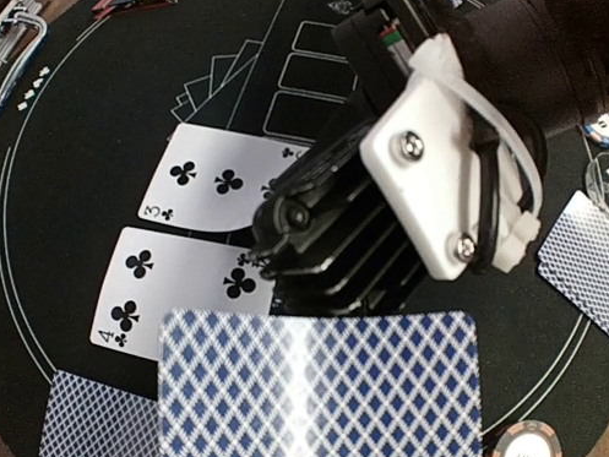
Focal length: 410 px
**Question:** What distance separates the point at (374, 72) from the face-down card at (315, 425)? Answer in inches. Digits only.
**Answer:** 4.2

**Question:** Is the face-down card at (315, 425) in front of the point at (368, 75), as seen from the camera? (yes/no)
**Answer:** Yes.

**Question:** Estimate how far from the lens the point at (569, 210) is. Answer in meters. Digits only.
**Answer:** 0.211

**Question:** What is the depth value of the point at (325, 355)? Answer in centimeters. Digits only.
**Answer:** 6.9

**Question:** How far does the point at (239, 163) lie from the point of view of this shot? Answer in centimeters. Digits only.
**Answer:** 21.8

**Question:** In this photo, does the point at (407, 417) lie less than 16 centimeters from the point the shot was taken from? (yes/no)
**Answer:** Yes.

